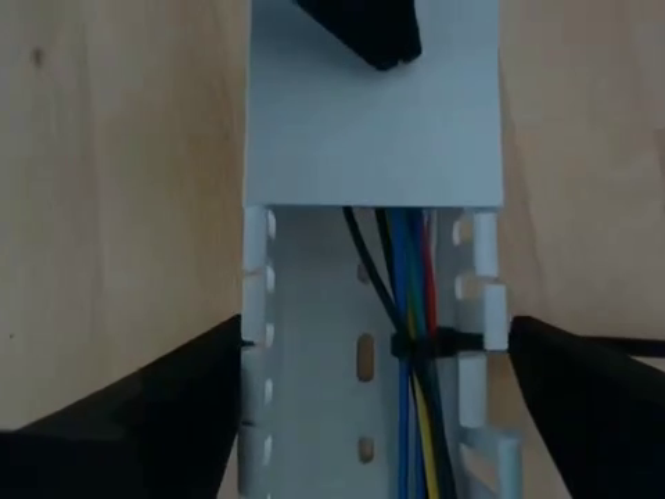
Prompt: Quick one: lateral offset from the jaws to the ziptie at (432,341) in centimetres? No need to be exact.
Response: 1 right

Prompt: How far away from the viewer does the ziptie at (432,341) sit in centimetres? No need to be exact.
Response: 11

